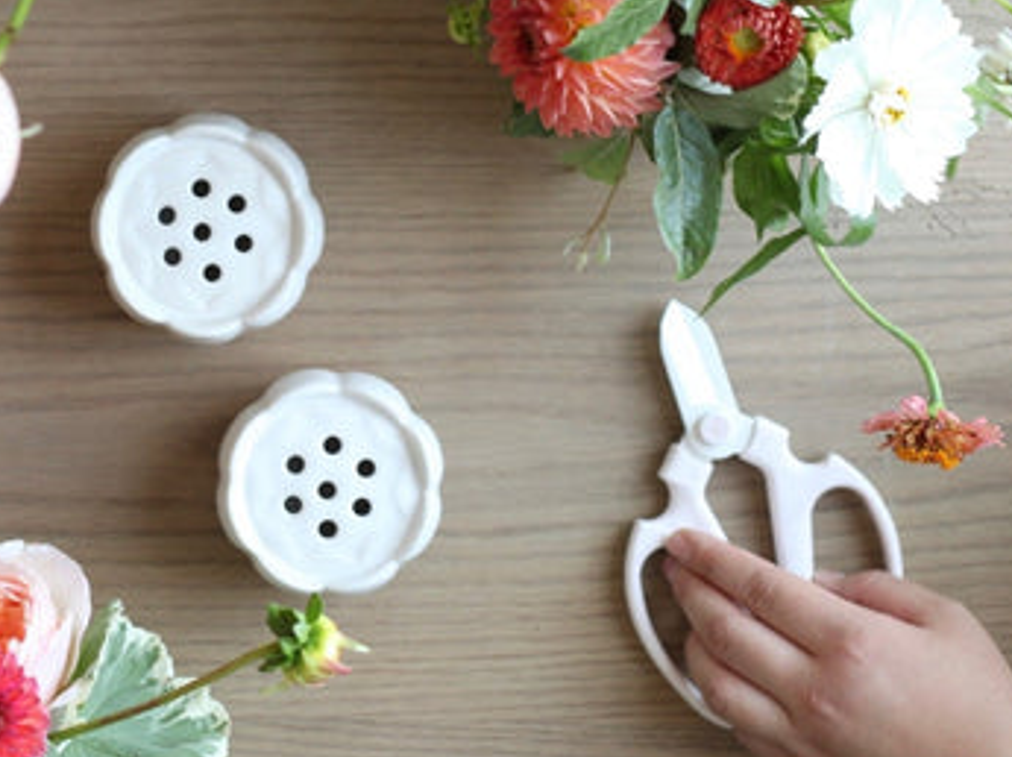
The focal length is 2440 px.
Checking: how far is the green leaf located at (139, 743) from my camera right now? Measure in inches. 35.1 in
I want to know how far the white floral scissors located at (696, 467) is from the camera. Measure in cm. 99.7 cm
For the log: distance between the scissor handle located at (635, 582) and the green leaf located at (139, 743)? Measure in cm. 22.4 cm
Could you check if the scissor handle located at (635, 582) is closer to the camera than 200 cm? Yes
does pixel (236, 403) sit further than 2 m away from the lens No
